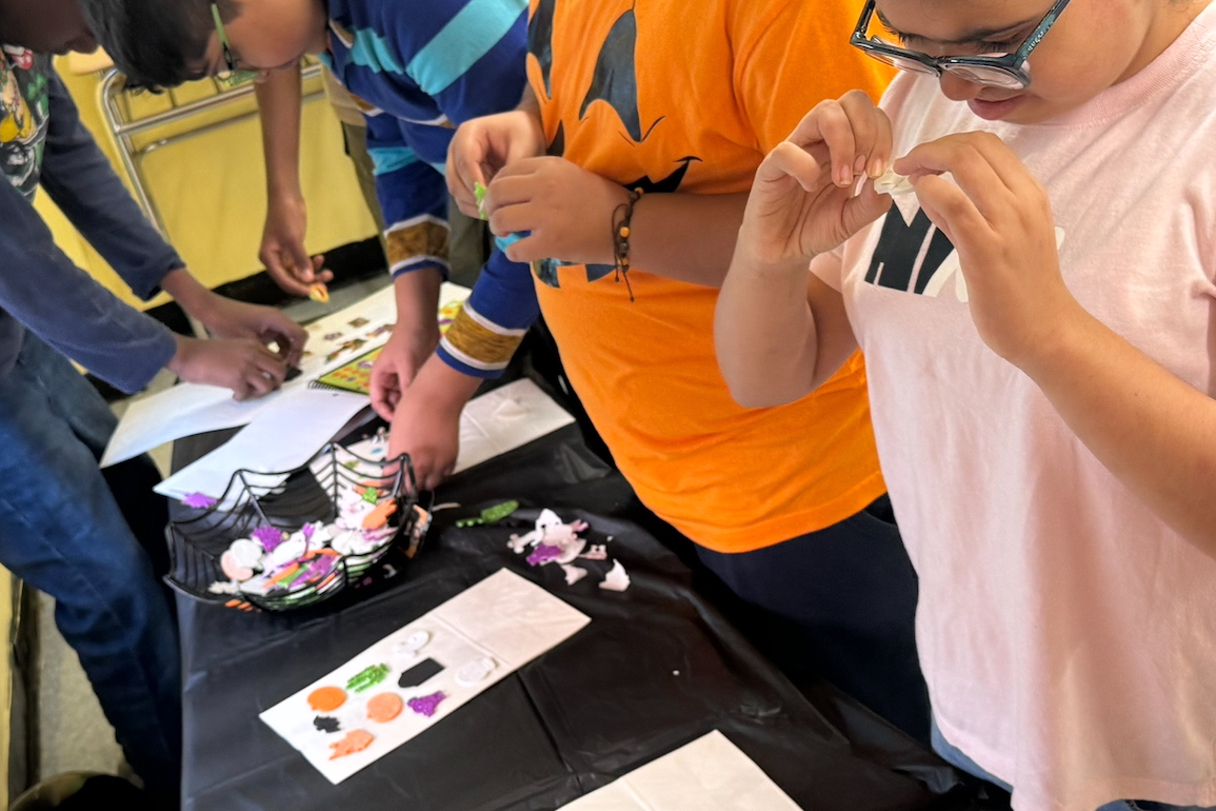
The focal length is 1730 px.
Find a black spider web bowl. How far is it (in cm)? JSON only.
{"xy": [290, 516], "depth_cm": 163.5}
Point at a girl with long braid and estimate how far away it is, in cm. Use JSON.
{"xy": [1115, 315], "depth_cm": 88.9}
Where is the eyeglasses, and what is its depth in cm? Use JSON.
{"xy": [1003, 64], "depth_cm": 88.1}
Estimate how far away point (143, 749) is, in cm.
213.9
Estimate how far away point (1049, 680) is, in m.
0.988
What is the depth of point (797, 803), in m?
1.202
